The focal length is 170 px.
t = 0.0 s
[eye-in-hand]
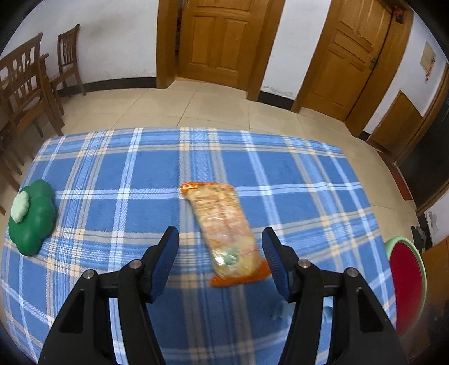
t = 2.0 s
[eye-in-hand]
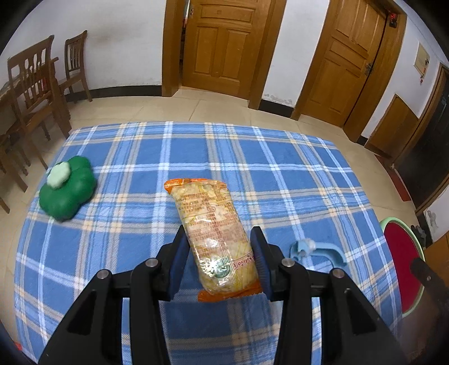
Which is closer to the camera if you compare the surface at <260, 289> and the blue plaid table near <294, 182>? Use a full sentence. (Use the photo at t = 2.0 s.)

Between the blue plaid table near <294, 182> and the surface at <260, 289>, the nearer to the camera turns out to be the surface at <260, 289>.

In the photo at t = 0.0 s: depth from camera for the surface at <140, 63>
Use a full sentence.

The depth of the surface at <140, 63> is 120.2 centimetres.

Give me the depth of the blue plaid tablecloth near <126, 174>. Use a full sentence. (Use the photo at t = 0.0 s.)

Relative to the camera, the blue plaid tablecloth near <126, 174> sits at a depth of 17.3 centimetres.

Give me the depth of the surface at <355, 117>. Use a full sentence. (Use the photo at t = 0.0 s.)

The estimated depth of the surface at <355, 117> from the camera is 151.9 centimetres.

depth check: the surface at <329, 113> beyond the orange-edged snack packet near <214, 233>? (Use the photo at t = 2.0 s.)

yep

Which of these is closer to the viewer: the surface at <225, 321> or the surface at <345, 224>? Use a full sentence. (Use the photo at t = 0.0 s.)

Of the surface at <225, 321> and the surface at <345, 224>, the shallower in depth is the surface at <225, 321>.

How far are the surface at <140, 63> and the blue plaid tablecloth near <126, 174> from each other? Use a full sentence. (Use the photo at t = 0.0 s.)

The straight-line distance between the surface at <140, 63> and the blue plaid tablecloth near <126, 174> is 169.3 centimetres.

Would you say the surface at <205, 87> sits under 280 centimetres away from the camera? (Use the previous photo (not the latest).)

yep

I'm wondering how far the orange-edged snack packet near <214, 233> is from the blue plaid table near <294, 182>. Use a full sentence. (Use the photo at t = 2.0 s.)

As the crow flies, the blue plaid table near <294, 182> to the orange-edged snack packet near <214, 233> is 16.4 centimetres.

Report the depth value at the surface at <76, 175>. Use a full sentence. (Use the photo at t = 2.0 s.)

Looking through the camera, the surface at <76, 175> is about 15.2 centimetres away.

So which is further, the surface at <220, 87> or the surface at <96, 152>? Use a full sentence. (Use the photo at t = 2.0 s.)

Of the surface at <220, 87> and the surface at <96, 152>, the more remote from the camera is the surface at <220, 87>.

